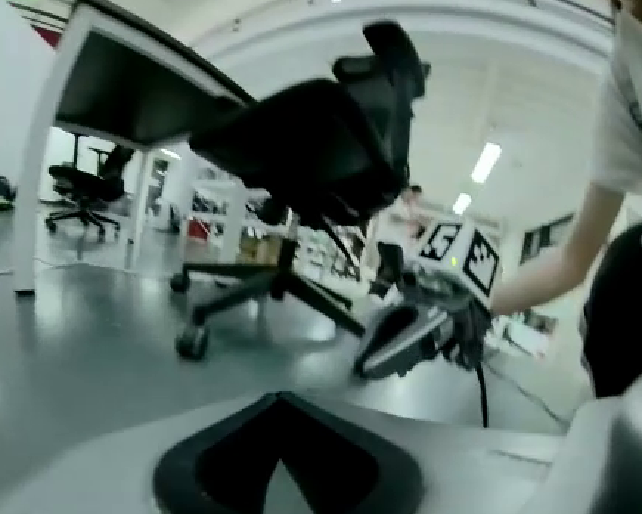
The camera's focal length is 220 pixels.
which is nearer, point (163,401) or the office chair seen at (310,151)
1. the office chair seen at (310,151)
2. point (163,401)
2
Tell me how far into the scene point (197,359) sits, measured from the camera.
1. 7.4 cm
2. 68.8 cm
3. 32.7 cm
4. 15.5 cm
3
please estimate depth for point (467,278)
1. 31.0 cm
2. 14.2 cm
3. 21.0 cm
3
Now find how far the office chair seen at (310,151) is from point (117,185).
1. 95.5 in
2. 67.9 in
2
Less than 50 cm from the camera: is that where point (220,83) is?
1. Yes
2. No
2
